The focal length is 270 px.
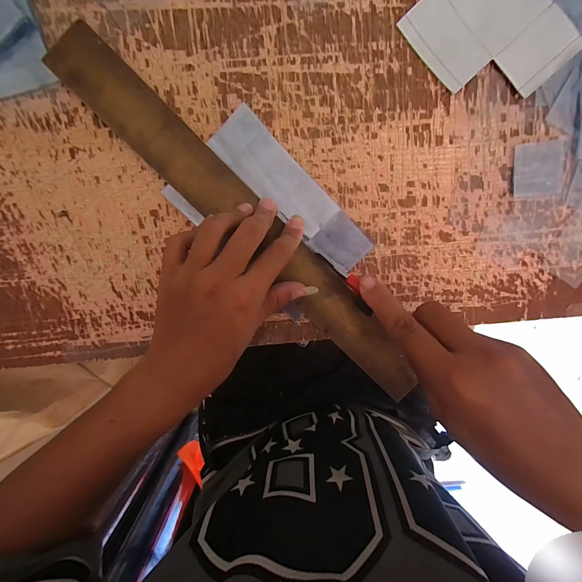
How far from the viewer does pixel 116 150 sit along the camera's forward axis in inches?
9.56

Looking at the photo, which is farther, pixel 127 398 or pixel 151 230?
pixel 151 230

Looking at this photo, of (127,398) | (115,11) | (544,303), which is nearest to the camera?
(127,398)

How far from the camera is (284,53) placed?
0.239 m

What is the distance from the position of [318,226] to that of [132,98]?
191 millimetres

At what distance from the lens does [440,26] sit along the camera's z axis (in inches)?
9.45

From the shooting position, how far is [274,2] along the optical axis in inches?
9.19

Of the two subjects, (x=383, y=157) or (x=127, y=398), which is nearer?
(x=127, y=398)

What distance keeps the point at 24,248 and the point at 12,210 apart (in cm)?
3.4

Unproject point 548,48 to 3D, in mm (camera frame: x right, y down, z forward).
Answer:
(223, -210, 238)

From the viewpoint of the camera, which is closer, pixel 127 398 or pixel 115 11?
pixel 127 398

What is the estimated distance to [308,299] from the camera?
262 mm

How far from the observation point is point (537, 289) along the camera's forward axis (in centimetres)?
27.7

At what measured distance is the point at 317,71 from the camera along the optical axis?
241mm

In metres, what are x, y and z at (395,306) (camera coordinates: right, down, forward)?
(0.078, 0.011, 0.205)

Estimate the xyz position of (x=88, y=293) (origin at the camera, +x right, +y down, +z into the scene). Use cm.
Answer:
(-19.2, 0.2, 26.0)

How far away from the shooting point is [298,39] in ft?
0.778

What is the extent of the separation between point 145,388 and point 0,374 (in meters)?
0.782

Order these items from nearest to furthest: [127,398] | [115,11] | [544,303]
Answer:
[127,398], [115,11], [544,303]

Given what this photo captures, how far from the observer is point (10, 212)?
246 millimetres

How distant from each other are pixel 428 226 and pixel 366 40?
17.2cm

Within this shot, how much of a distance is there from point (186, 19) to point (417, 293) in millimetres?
318

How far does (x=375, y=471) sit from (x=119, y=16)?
457mm
